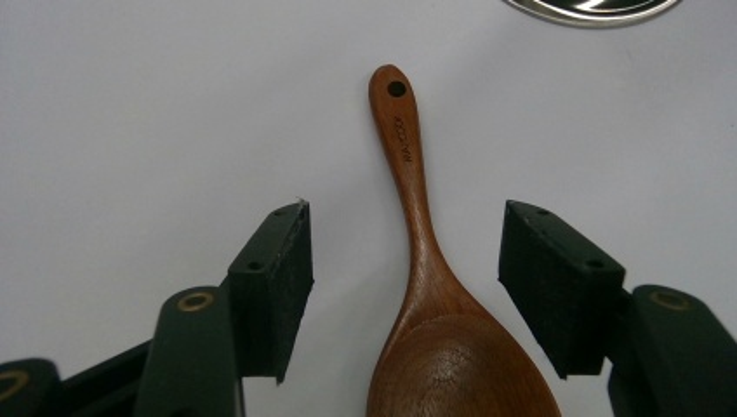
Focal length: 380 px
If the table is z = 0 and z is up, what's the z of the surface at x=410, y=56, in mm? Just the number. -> 0
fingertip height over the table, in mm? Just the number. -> 63
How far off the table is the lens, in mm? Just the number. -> 174
